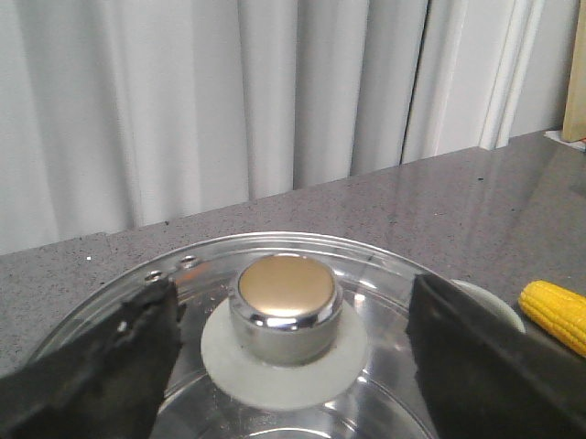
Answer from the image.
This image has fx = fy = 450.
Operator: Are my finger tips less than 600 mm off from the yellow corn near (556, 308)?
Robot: Yep
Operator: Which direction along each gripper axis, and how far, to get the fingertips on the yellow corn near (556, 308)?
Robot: Right by 241 mm, down by 163 mm and forward by 251 mm
